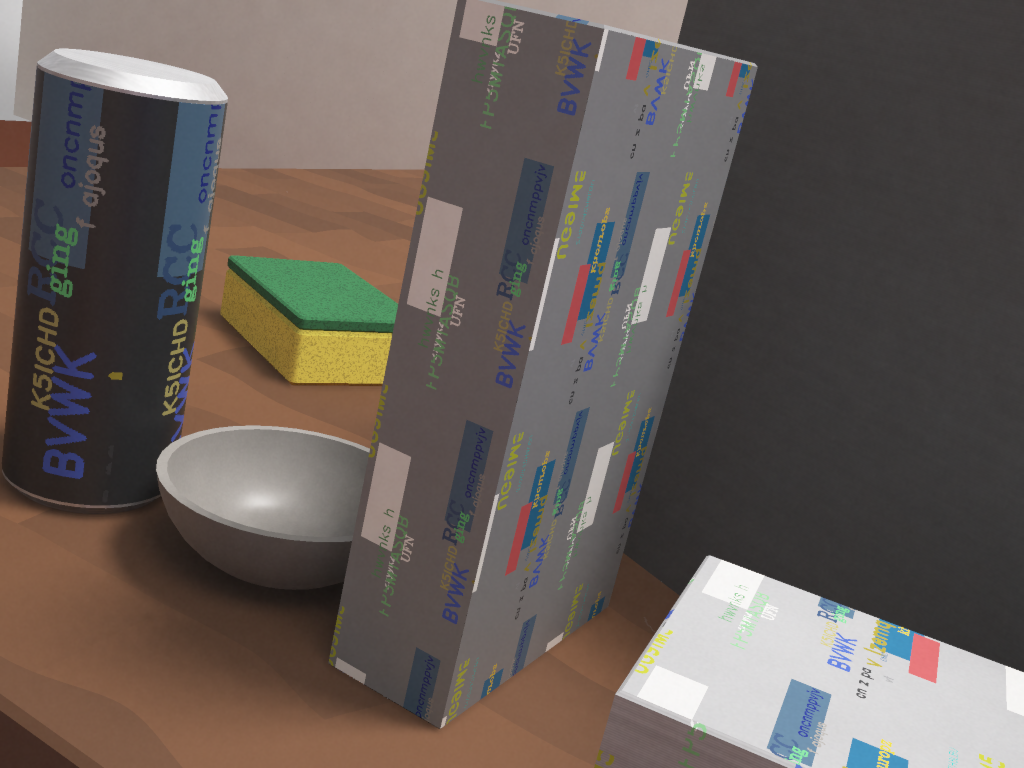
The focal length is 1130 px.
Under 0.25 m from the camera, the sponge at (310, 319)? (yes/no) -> No.
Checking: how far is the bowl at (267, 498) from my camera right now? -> Around 0.369 m.
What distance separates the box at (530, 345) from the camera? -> Somewhere near 0.253 m.
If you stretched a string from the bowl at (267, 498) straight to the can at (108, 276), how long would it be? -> Roughly 0.090 m.
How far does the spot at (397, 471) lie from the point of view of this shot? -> The depth is 0.278 m.
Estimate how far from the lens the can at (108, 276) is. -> Approximately 0.322 m.
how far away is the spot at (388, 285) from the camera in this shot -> Approximately 0.701 m.
